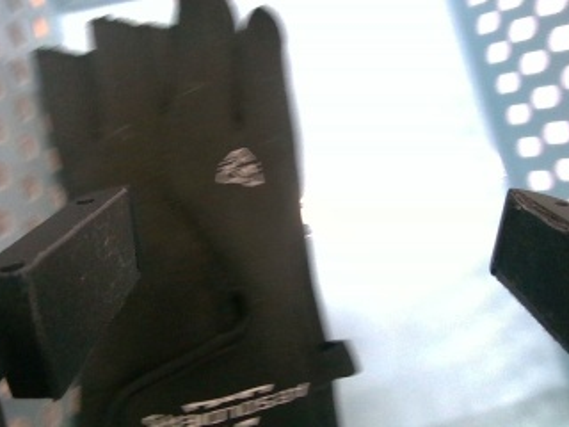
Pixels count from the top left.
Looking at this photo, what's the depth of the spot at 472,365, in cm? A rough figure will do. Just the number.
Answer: 16
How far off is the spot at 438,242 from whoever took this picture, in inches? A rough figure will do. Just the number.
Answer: 7
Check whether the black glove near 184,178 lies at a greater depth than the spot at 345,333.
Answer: No.
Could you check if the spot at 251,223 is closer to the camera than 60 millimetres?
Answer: No.
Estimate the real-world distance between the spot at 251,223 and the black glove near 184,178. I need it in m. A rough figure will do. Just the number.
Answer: 0.03
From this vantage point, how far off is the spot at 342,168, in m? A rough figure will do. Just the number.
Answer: 0.17
